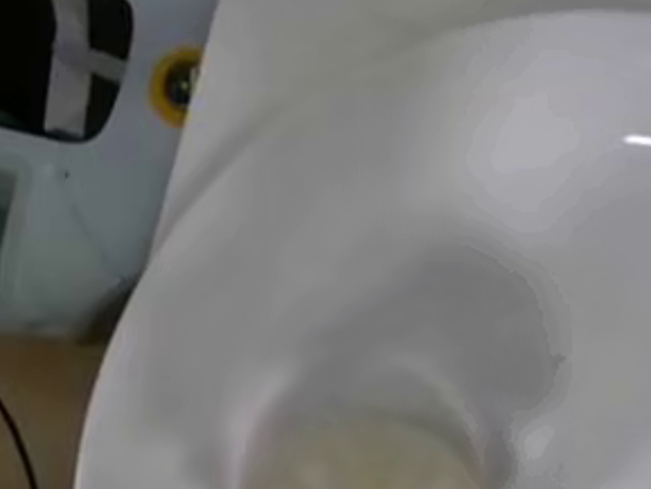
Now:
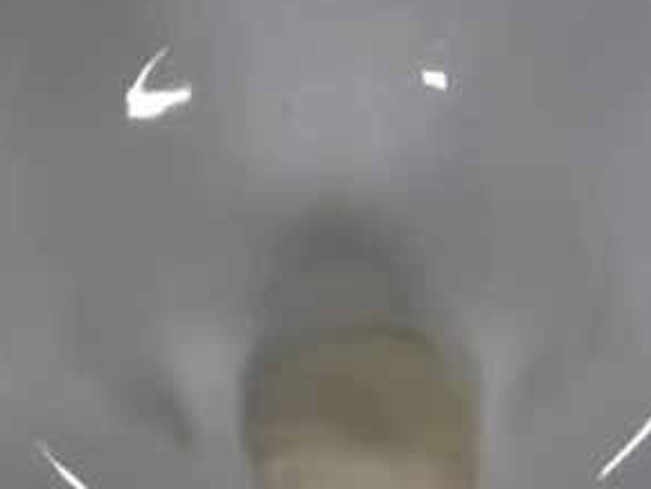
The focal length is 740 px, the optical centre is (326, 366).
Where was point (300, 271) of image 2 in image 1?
out of view
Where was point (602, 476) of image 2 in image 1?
out of view
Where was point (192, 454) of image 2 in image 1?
out of view
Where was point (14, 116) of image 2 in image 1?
[261, 309]
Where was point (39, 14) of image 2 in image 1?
[315, 208]
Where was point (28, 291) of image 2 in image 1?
out of view
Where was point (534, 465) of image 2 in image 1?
out of view
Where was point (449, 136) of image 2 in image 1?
out of view
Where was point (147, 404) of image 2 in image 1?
out of view
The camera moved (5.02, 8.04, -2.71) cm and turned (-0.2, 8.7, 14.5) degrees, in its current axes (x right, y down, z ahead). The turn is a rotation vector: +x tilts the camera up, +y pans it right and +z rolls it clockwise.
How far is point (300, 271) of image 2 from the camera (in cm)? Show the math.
Same point in image 1: out of view, so can't triangulate
Depth ≈ 28.0 cm
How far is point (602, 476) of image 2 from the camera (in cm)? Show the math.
Same point in image 1: out of view, so can't triangulate
Depth ≈ 27.9 cm
